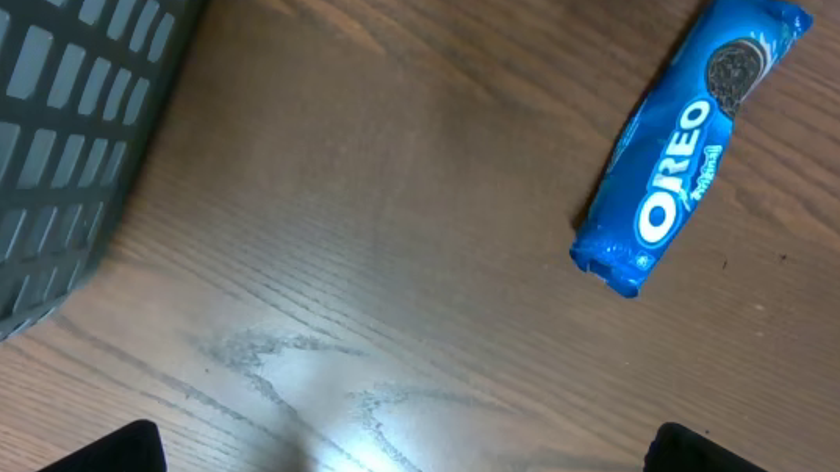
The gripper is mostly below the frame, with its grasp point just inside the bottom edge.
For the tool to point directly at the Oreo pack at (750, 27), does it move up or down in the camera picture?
up
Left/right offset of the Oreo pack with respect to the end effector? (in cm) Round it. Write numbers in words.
twenty centimetres right
